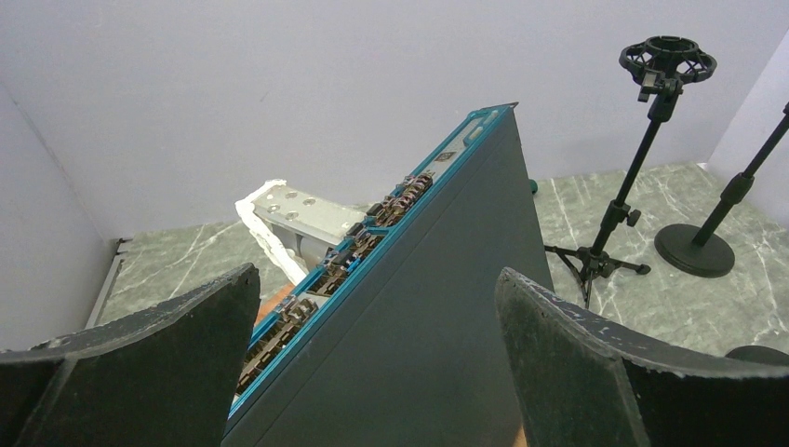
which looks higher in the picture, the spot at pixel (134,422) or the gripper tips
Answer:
the gripper tips
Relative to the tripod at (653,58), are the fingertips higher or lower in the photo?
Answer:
lower
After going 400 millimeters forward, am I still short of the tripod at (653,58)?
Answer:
no
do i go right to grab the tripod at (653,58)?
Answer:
yes
